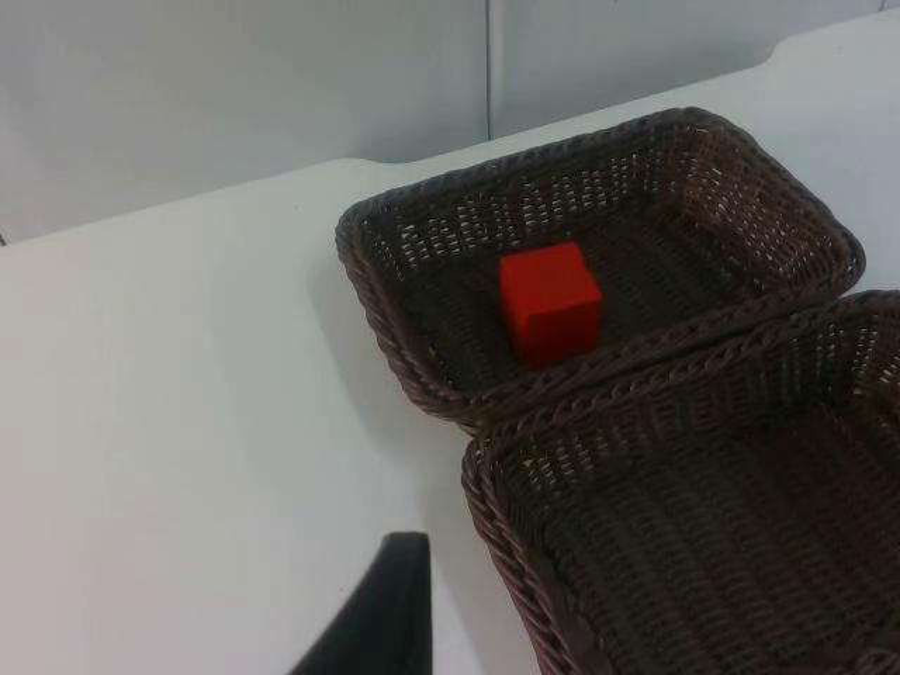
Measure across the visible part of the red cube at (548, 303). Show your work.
True size ≈ 5.9 cm
Edges: (504, 315), (600, 291)
Size in the image = √((600 - 504)² + (315 - 291)²) = 99 px
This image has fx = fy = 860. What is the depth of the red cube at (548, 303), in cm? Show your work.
Depth = focal length × true size / size in the image = 860 × 5.9 / 99 = 51.3 cm
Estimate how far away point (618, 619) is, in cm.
43.9
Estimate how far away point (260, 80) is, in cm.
63.7
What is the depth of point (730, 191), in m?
0.597
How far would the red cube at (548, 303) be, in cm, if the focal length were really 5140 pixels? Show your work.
Depth = focal length × true size / size in the image = 5140 × 5.9 / 99 = 306.3 cm
